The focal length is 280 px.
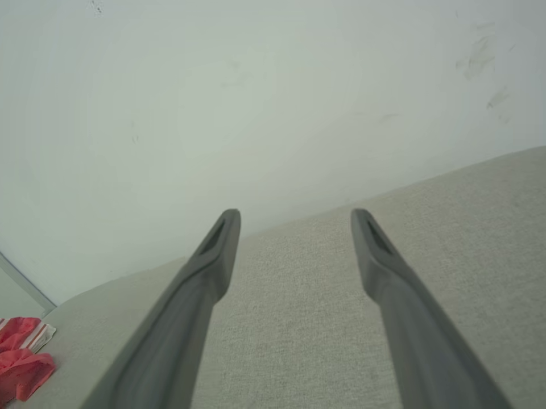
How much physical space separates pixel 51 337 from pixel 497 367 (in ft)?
2.18

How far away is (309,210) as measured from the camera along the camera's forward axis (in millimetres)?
690

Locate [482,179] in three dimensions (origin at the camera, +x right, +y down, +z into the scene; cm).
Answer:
(28.8, -3.5, 35.7)

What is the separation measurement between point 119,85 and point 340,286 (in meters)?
0.63

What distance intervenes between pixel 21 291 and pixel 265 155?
1002mm

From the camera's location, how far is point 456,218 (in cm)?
30.9

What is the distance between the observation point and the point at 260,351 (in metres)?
0.27

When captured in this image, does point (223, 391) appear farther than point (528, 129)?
No

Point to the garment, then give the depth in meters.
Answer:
(11,364), 0.418 meters

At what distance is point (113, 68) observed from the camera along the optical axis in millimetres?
606

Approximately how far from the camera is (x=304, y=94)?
567mm

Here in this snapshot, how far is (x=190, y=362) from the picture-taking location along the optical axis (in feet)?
0.22

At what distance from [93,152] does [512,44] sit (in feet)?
3.09

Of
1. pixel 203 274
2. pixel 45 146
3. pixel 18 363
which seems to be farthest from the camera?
pixel 45 146

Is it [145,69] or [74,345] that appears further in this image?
[145,69]

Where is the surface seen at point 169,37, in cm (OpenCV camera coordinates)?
(-20.8, -33.5, 55.9)

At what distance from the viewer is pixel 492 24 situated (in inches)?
17.88

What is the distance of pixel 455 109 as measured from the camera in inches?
20.92
